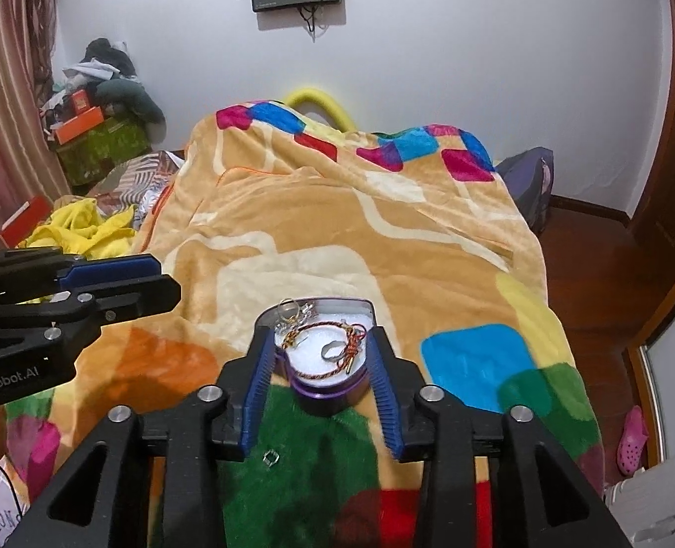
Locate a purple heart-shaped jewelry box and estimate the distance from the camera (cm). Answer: (326,396), 19.4 cm
